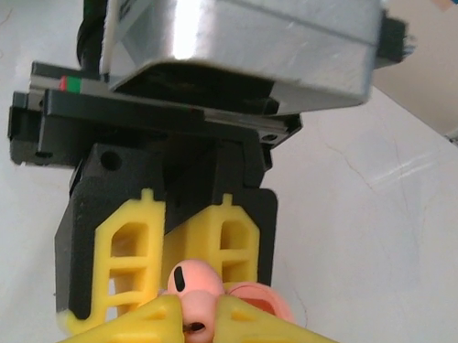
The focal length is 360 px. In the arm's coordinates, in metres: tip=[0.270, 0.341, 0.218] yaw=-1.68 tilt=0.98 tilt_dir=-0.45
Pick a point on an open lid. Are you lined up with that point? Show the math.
Open lid: pixel (263, 299)
Spot straight below the gripper: (73, 337)
Offset right in the image ~ 0.016 m
Offset up in the image ~ 0.004 m
Image right, in the arm's axes = (cos(yaw), sin(yaw)) = (cos(-1.68), sin(-1.68)) = (-0.109, -0.994)
Image up, in the arm's axes = (-sin(yaw), cos(yaw)) = (0.994, -0.109)
Move = offset right * image right + offset up * image up = 0.016 * (-0.109, -0.994) + 0.004 * (0.994, -0.109) = (0.002, -0.016) m
New position = tip + move = (0.270, 0.341) + (0.002, -0.016) = (0.272, 0.325) m
Distance to move = sqrt(0.002**2 + (-0.016)**2) = 0.016 m
Lined up (within 0.02 m)? 0.016 < 0.02, so yes
